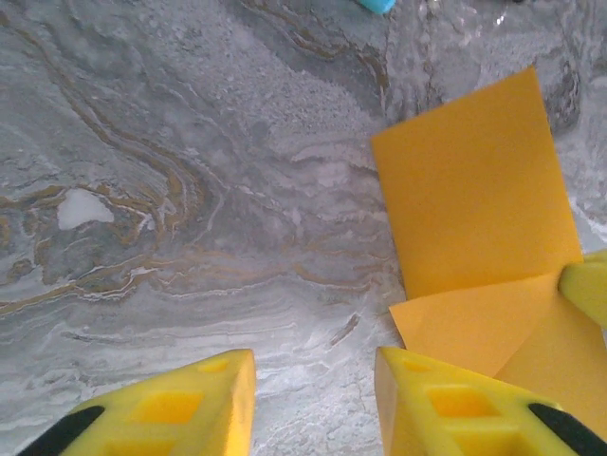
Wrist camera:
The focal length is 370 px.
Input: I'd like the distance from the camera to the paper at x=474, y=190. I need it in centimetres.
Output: Close to 20.2 centimetres.
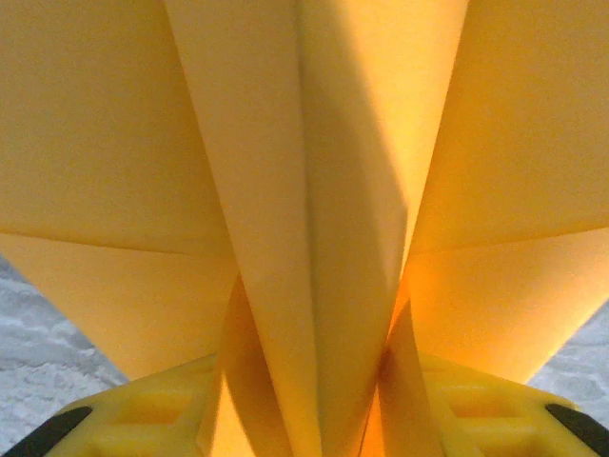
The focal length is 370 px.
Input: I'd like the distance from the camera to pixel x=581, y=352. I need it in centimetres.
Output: Close to 9.2 centimetres.
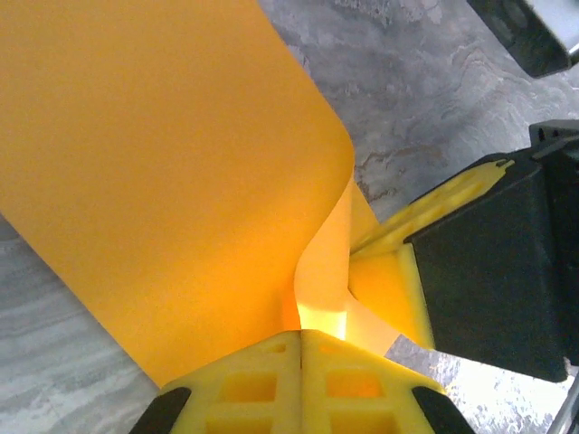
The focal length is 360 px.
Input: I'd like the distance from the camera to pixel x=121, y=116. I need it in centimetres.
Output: Close to 9.9 centimetres.
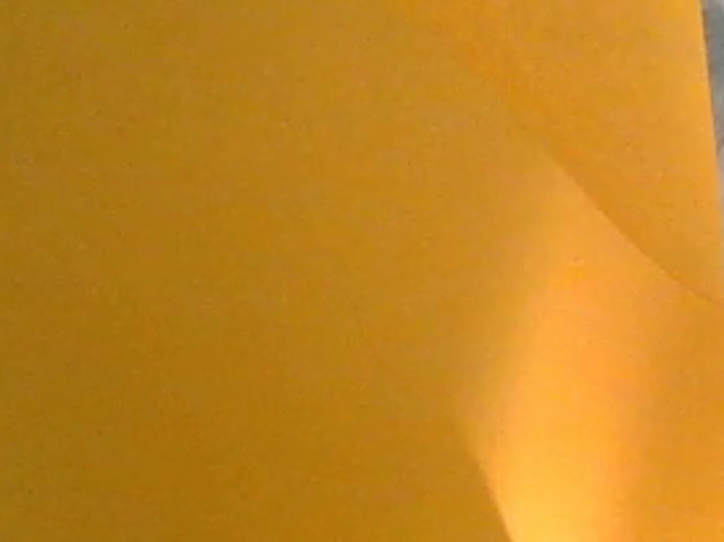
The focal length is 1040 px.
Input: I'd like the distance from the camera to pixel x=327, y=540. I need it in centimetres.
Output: Close to 7.1 centimetres.
